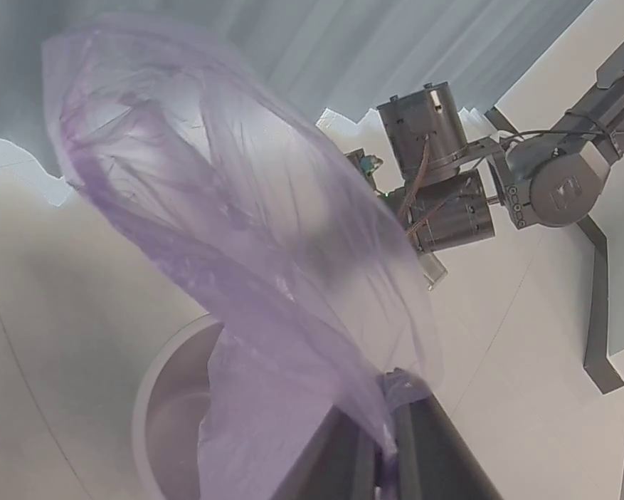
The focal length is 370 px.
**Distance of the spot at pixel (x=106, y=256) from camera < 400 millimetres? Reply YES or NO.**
NO

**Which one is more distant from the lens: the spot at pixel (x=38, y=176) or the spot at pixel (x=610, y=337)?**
spot at pixel (x=610, y=337)

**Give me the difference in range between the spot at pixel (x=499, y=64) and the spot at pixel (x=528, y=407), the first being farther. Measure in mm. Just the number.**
527

